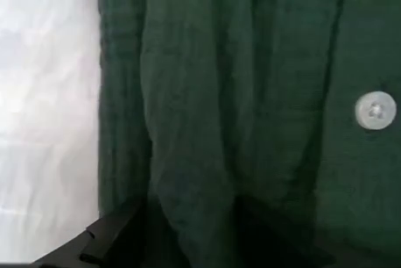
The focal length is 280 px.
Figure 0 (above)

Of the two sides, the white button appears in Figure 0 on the right.
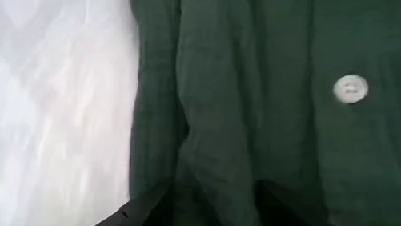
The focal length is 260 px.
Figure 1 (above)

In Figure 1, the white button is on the right.
